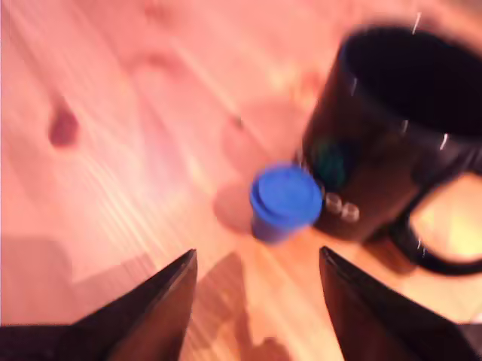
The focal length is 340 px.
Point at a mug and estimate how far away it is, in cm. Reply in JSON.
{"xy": [392, 137], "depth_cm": 14.2}
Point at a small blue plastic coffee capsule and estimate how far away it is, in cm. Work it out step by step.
Position in the image: (285, 197)
Edge pixels: (251, 204), (322, 200)
Apparent size = √((322 - 251)² + (204 - 200)²) = 71 px
Real size ≈ 3.5 cm
Depth = focal length × real size / apparent size = 340 × 3.5 / 71 = 16.8 cm
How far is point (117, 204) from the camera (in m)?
0.20
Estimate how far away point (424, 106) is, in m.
0.20
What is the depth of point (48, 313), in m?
0.16
